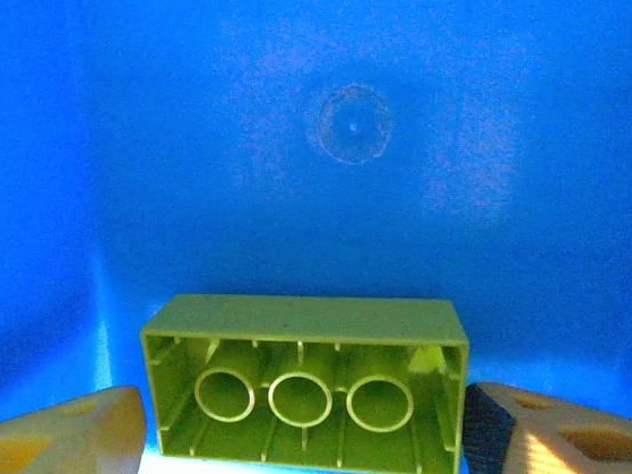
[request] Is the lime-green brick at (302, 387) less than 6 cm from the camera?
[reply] No.
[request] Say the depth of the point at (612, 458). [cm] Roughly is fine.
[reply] 7
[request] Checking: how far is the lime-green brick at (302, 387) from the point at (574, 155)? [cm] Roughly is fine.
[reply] 7
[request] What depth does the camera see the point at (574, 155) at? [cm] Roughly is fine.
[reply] 9
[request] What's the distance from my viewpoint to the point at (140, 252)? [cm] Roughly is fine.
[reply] 11
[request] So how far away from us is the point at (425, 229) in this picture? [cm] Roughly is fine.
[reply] 10
